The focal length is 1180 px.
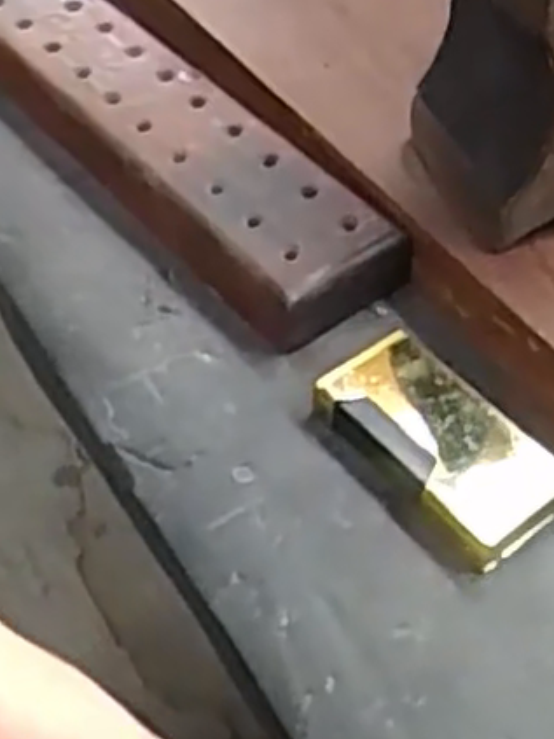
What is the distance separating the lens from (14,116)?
43.2cm

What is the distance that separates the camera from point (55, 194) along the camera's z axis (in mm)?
402

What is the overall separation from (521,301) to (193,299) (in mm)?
104

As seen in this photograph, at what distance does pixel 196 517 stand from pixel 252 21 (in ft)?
0.690

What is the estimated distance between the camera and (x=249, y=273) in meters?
0.351

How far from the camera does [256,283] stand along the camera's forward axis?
13.79 inches

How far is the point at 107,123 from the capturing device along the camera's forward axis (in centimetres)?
39.6

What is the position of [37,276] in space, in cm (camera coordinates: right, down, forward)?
(-7.4, -3.0, 37.7)

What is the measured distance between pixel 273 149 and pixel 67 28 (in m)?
0.104

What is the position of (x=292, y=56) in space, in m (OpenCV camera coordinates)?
(0.006, -0.115, 0.422)

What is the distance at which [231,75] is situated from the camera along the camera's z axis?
1.352ft

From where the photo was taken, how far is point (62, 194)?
15.82 inches

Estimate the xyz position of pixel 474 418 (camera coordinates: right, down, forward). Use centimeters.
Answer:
(5.4, 1.3, 32.2)

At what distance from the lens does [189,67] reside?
41.4cm

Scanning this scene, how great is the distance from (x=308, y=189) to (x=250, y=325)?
0.048m

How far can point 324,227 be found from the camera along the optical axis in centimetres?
35.9
